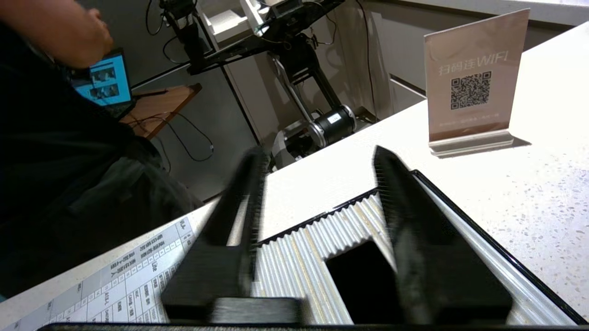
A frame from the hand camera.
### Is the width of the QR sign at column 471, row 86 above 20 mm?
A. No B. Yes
B

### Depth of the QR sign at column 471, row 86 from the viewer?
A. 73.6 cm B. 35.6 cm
B

